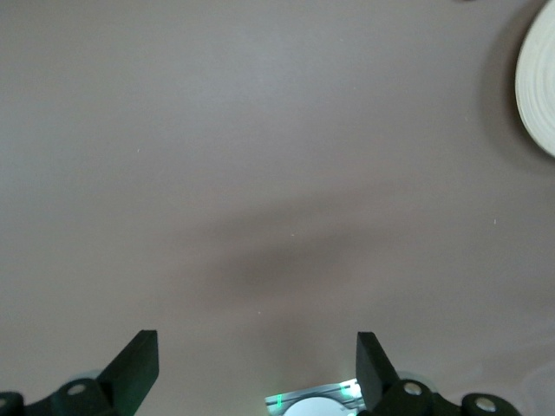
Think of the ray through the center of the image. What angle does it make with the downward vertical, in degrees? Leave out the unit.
14
